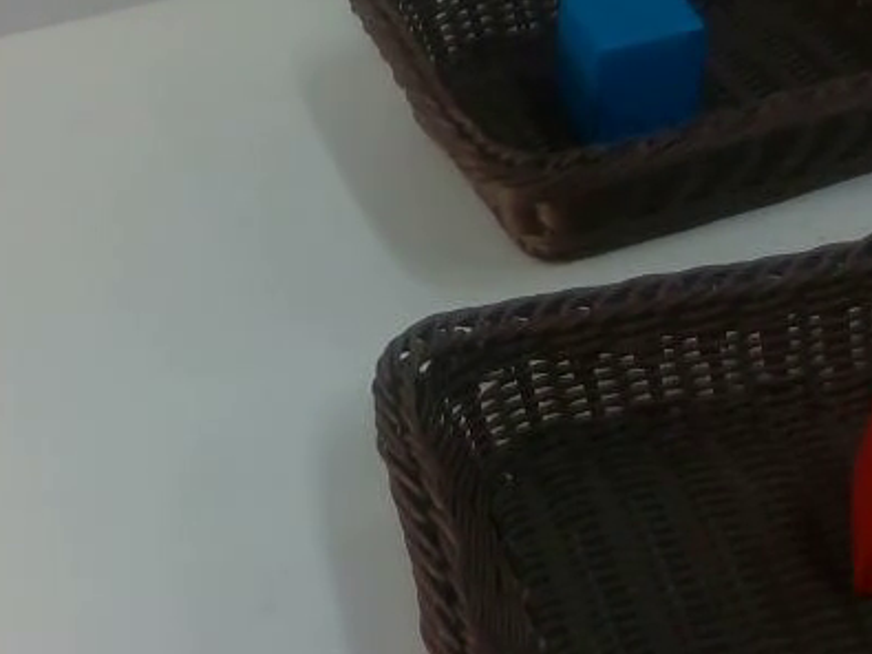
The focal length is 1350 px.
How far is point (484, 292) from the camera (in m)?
0.578
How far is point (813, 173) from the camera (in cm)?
59.3
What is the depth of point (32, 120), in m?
0.675
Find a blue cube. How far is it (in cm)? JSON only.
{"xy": [628, 29], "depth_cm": 57.5}
